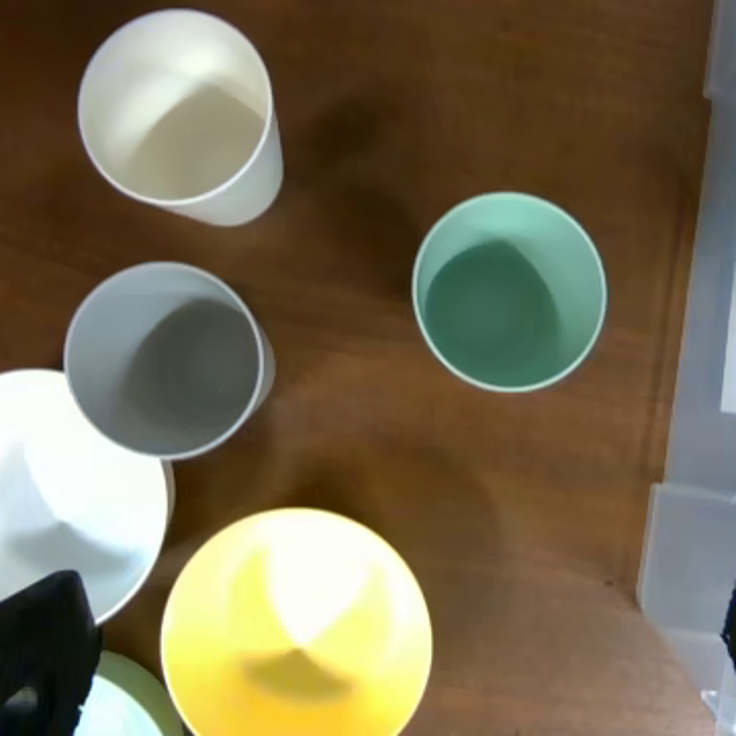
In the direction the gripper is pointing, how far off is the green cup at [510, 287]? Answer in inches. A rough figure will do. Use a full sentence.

Measured along the approach axis, the fingertips are short of the green cup at [510, 287] by 10 in.

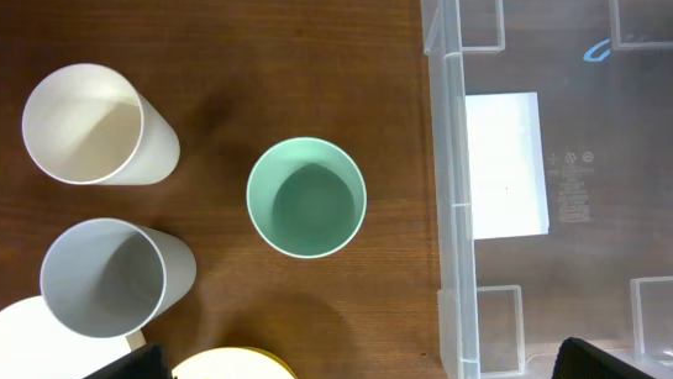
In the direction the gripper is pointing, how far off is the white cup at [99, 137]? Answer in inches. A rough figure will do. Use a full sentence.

Measured along the approach axis, the fingertips are short of the white cup at [99, 137] by 9 in.

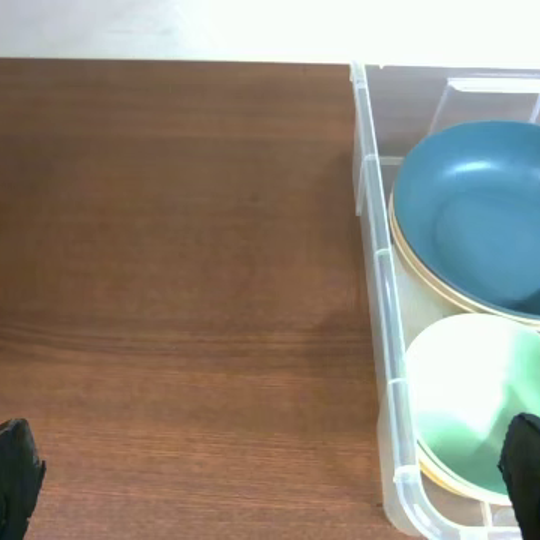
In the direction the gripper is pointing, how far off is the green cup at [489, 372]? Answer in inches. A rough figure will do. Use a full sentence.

Measured along the approach axis, the fingertips are short of the green cup at [489, 372] by 9 in.

